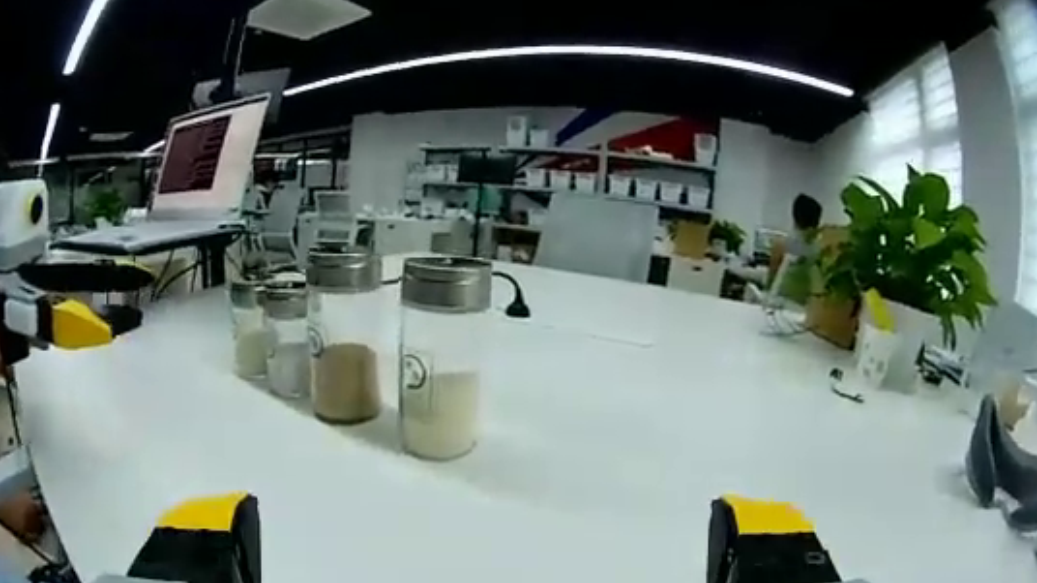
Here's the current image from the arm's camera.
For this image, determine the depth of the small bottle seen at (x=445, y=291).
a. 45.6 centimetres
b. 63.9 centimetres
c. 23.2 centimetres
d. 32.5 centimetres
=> c
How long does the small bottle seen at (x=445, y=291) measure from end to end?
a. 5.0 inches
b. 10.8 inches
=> a
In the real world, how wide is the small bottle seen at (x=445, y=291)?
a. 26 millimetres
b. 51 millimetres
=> b
